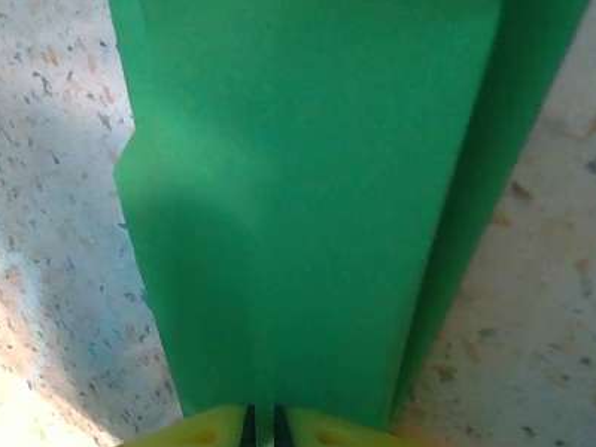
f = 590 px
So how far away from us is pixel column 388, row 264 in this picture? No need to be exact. approx. 7 centimeters
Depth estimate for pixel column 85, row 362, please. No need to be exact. approx. 15 centimeters
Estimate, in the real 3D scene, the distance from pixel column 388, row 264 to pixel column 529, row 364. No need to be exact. approx. 2 centimeters
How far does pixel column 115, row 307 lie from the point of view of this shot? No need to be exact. approx. 12 centimeters
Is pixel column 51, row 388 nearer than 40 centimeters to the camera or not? yes
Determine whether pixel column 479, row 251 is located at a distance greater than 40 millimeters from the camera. yes
